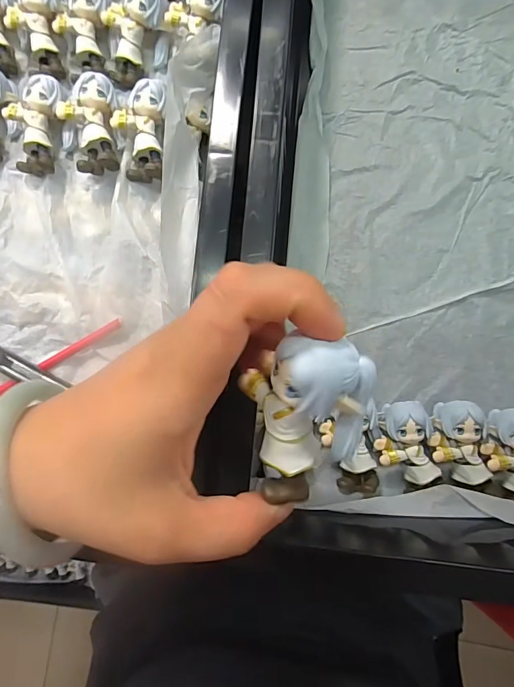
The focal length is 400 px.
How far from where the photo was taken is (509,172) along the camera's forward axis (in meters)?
0.28

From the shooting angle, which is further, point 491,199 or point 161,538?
point 491,199

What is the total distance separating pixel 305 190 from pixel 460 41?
15.5cm

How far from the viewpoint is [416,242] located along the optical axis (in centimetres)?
28.5

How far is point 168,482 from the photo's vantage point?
122mm

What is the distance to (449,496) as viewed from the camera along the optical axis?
9.71 inches

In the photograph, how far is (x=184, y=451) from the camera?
12.3 centimetres

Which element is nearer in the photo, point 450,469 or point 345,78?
point 450,469

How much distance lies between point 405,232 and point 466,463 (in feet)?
0.53

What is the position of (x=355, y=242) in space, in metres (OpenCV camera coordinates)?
(0.071, -0.073, 0.289)

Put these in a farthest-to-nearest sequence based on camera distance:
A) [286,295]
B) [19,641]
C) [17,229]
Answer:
[19,641] > [17,229] > [286,295]

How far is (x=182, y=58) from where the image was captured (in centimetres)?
25.3

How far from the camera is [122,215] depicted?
260 millimetres

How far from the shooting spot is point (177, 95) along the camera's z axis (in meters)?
0.25

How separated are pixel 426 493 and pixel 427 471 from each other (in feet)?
0.04

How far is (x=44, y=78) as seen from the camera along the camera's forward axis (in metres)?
0.26

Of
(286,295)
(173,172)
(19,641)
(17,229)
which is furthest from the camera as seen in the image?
(19,641)

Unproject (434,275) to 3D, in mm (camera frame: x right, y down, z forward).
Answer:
(125, -48, 282)

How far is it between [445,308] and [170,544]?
240mm

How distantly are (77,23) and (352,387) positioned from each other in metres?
0.31

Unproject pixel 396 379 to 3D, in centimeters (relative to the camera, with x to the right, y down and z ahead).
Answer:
(9.7, 2.5, 27.9)

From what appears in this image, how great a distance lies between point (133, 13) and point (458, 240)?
0.876 feet
